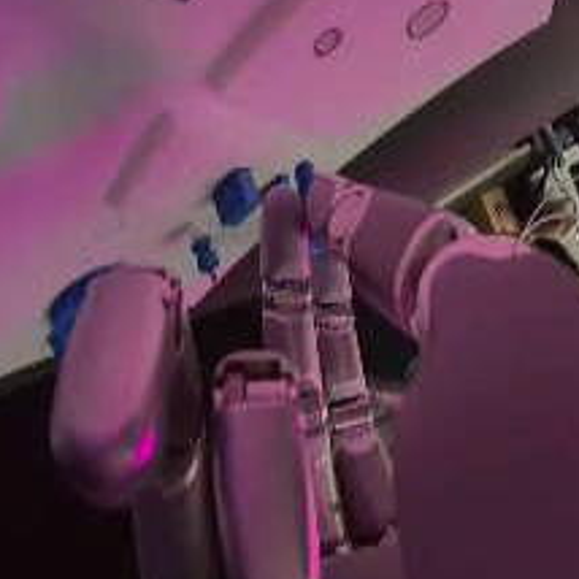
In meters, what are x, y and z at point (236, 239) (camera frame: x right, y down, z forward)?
(-0.044, -0.033, 0.305)

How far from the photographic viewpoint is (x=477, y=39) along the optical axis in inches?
7.15

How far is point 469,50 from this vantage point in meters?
0.191

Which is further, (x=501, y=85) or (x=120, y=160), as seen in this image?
(x=501, y=85)

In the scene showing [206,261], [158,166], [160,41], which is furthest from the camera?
[206,261]

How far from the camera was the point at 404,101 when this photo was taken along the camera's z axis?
22.4cm

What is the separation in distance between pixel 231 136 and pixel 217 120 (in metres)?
0.016

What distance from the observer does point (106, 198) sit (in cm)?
16.2

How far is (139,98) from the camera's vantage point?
12.3 centimetres

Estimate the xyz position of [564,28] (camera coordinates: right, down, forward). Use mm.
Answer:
(199, -176, 205)

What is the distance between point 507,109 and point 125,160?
14.95 inches

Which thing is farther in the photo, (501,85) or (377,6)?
(501,85)

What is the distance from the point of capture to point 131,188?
165 millimetres

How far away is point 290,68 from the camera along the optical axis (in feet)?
0.474

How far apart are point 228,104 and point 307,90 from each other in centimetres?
3.9

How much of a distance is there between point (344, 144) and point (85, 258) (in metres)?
0.171

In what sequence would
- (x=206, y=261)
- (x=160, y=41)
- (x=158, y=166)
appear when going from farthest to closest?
1. (x=206, y=261)
2. (x=158, y=166)
3. (x=160, y=41)

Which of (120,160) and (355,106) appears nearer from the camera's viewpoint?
(120,160)

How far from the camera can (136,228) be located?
0.199m

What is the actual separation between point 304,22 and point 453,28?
0.093 metres

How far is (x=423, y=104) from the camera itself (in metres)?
0.245

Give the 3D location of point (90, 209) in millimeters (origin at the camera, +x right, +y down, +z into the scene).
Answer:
(-93, -29, 161)

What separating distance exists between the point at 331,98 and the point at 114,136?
0.105 m
